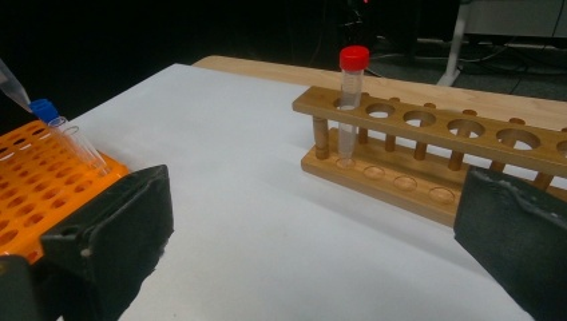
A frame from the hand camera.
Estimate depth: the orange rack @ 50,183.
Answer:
296mm
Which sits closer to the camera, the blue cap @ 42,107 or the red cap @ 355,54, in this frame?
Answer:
the red cap
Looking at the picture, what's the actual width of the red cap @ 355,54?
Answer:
20mm
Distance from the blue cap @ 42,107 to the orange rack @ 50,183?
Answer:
79mm
